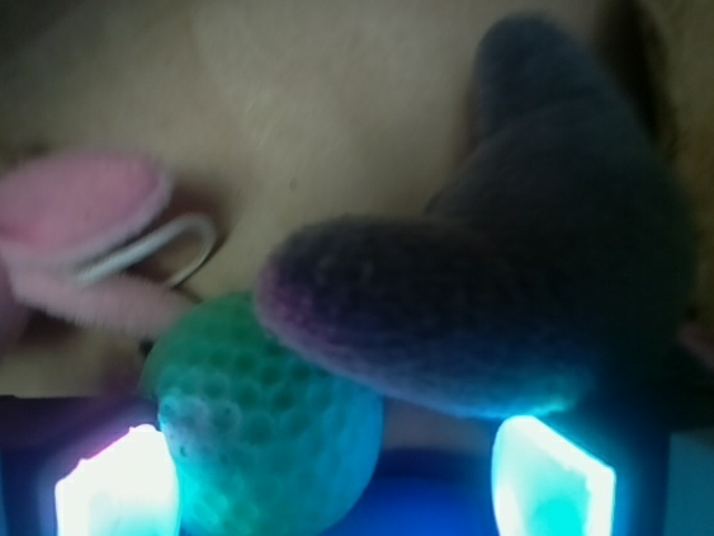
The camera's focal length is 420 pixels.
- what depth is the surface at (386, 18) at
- 74 millimetres
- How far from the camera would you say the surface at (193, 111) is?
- 74 millimetres
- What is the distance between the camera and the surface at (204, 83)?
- 74 millimetres
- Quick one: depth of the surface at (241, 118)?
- 75 millimetres
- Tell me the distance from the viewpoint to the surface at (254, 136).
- 76 millimetres
